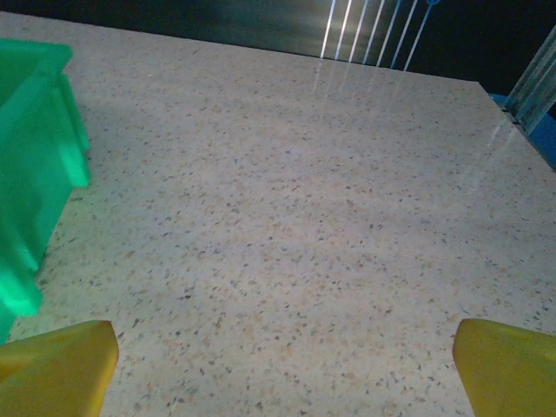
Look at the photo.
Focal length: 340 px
Q1. What move in the plane normal to the approach direction makes the tool tip face the green bin at pixel (30, 165) head-on?
A1. Shift it 4.7 inches left and 0.8 inches up.

Q2. Looking down the gripper's axis, how far ahead of the tips is the green bin at pixel (30, 165)?
A2. Approx. 3.3 inches.

